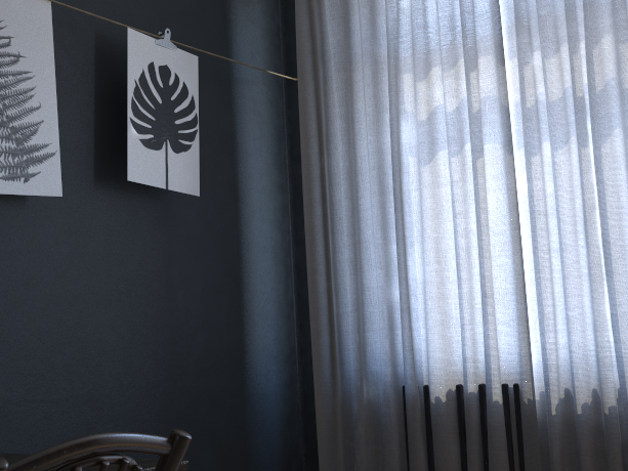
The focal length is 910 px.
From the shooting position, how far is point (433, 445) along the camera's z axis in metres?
3.58

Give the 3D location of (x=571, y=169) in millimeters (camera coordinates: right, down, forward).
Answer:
(936, -241, 3382)

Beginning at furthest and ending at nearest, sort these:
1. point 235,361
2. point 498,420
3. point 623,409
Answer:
point 235,361 → point 498,420 → point 623,409

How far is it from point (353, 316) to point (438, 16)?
4.19 feet

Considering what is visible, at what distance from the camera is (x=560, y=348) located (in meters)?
3.36

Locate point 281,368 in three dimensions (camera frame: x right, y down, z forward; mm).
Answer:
(-147, 591, 4040)

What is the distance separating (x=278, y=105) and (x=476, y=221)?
1203 millimetres

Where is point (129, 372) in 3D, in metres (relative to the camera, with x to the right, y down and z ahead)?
(-0.66, 0.49, 3.22)

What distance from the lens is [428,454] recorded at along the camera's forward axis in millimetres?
3617

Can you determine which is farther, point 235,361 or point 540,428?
point 235,361

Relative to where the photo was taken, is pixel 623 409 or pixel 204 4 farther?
pixel 204 4

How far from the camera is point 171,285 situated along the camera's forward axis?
3.47 metres

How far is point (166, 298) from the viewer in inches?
135

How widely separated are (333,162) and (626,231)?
1.27m

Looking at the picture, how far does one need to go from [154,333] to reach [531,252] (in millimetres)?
1436

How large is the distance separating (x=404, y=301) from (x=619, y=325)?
0.84 m

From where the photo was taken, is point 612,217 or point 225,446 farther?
point 225,446

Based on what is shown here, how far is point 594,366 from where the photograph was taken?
3297 millimetres

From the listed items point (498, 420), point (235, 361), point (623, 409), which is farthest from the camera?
point (235, 361)

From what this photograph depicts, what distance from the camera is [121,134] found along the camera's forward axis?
332cm

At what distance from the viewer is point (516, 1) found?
3500 millimetres

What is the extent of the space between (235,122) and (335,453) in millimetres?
1475

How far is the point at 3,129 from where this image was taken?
2739mm
